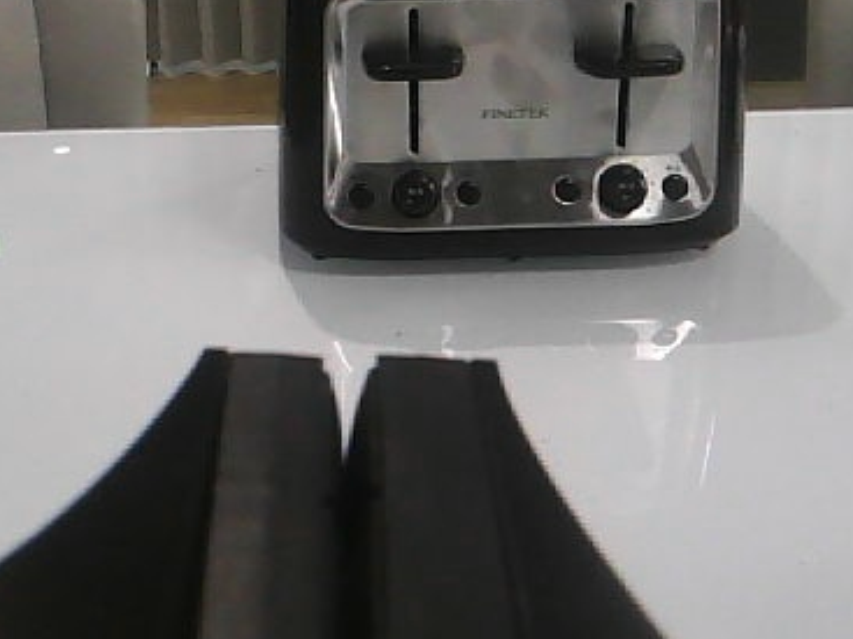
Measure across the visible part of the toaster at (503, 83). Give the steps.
Actual size ≈ 25.0 cm
Opposite edges: (282, 83), (740, 83)
Apparent size = 740 − 282 = 458 px
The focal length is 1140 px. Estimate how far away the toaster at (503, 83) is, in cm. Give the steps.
Depth = focal length × actual size ÷ apparent size = 1140 × 25.0 ÷ 458 = 62.2 cm
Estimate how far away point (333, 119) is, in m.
0.624
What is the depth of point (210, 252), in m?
0.684
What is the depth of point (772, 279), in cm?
63.1
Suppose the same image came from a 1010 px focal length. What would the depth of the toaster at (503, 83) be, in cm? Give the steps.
Depth = focal length × actual size ÷ apparent size = 1010 × 25.0 ÷ 458 = 55.1 cm
